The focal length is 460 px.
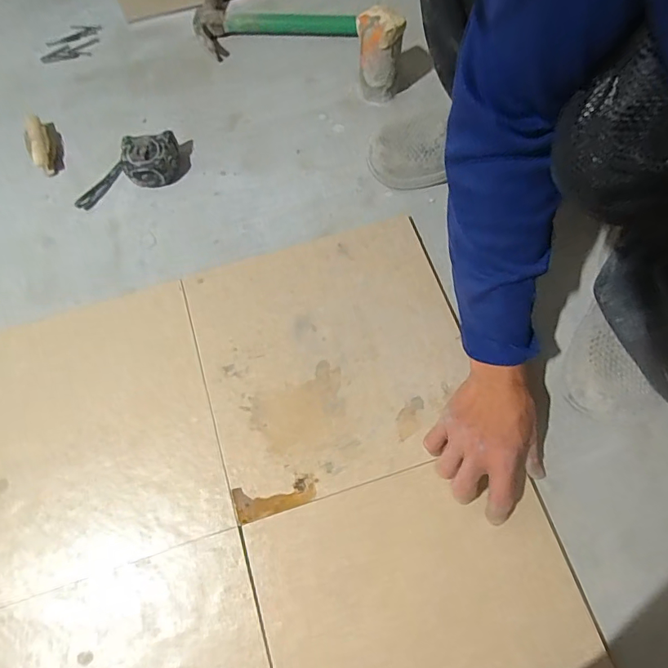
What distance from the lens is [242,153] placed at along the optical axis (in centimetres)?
65.2

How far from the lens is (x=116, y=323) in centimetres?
54.9

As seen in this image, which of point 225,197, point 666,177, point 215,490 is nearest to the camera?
point 666,177

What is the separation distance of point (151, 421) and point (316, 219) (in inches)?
12.78

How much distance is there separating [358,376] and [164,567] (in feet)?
0.914

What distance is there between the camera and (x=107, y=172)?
64.4 cm

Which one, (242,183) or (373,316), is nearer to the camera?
(373,316)

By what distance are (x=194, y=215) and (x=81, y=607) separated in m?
0.463

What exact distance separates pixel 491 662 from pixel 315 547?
191 mm

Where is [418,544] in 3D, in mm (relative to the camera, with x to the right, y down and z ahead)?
(86, 214, 465)

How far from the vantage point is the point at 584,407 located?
0.479 m

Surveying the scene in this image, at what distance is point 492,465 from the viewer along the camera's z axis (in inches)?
17.06

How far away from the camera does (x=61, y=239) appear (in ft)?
1.990

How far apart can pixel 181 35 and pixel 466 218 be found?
2.016ft

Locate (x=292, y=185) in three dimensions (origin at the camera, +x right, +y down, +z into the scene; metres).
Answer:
(-0.057, -0.204, 0.629)

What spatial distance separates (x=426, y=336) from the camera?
53.6 centimetres

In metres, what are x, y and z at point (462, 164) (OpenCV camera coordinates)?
(0.098, -0.128, 0.347)

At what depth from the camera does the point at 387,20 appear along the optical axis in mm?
577

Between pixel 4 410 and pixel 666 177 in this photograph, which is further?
pixel 4 410

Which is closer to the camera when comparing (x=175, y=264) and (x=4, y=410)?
(x=4, y=410)

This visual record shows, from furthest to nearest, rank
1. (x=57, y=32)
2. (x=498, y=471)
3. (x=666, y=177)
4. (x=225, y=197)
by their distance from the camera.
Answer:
(x=57, y=32) → (x=225, y=197) → (x=498, y=471) → (x=666, y=177)

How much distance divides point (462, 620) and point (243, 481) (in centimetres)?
25.3

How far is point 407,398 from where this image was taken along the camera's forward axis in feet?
1.679
